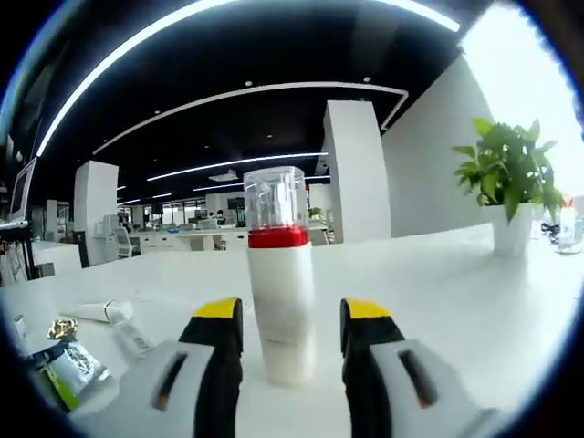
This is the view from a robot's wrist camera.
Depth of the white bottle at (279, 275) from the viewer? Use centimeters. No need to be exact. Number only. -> 11
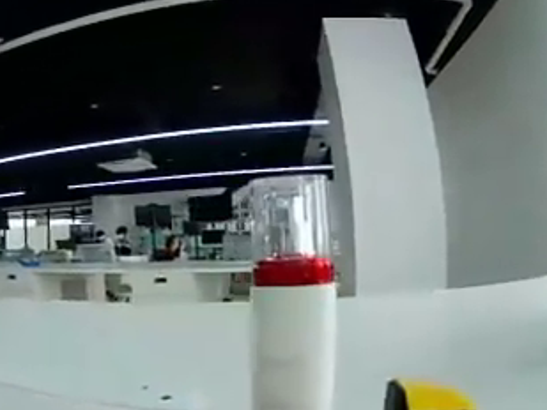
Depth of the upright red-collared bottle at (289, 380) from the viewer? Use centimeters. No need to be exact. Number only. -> 15
